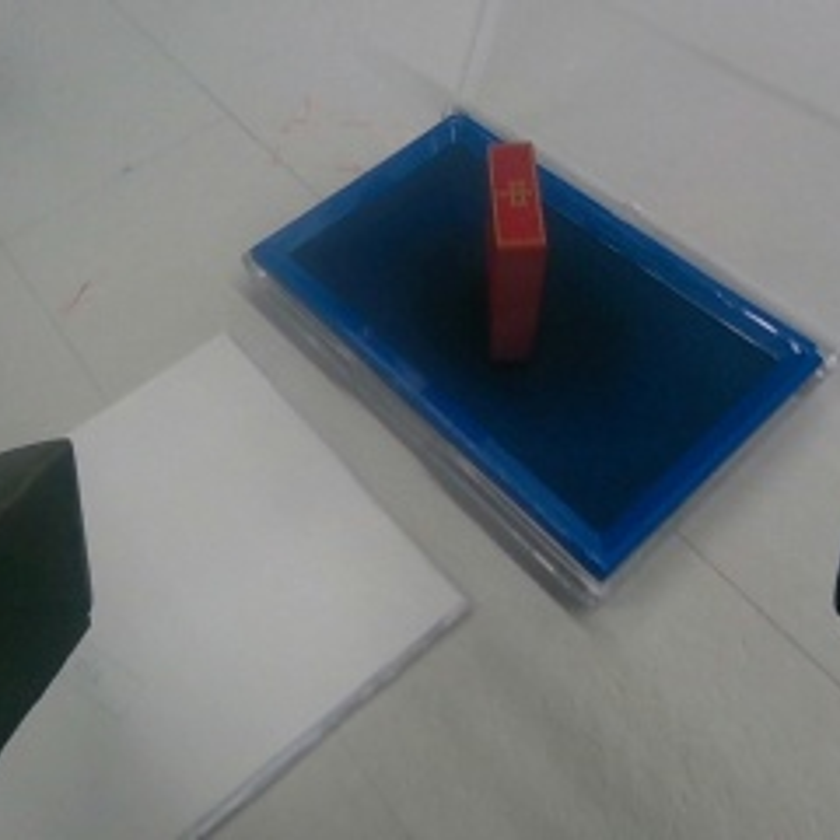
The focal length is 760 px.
Based on the photo, the length of the small red block is estimated at 0.050 metres.
The small red block has a width of 0.012 metres.
